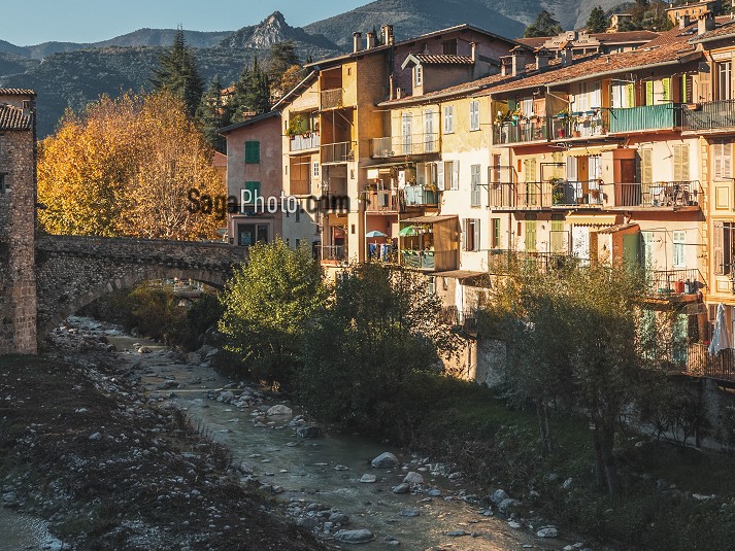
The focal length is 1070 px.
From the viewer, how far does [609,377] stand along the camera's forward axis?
2868 cm

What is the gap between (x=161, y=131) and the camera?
7083 cm

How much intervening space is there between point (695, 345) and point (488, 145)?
1566 centimetres

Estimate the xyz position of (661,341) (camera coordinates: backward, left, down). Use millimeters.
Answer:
(-30946, -8163, 1804)

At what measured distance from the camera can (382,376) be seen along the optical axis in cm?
3898

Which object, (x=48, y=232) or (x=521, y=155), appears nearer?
(x=521, y=155)

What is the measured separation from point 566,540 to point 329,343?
1343 centimetres

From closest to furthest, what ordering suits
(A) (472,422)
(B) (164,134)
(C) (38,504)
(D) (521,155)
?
(C) (38,504) → (A) (472,422) → (D) (521,155) → (B) (164,134)

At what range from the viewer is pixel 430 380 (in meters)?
40.8

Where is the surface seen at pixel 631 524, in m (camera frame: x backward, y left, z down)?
(-28.37, -6.65, 6.30)

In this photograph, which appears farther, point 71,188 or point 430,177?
point 71,188

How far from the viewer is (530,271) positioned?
114 ft

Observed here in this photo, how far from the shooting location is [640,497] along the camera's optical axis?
29.2 m

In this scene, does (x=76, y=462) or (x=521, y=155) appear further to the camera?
(x=521, y=155)

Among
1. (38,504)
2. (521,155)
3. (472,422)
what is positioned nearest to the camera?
(38,504)

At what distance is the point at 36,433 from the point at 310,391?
998 centimetres

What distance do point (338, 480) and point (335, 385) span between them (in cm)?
540

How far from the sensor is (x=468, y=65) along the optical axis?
2007 inches

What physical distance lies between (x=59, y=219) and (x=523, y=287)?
4434cm

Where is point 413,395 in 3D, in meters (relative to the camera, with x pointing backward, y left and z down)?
(-39.64, -1.65, 4.37)

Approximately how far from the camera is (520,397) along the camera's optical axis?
3349 cm

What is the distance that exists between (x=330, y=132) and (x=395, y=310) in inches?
718

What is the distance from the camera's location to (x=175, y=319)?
6117cm
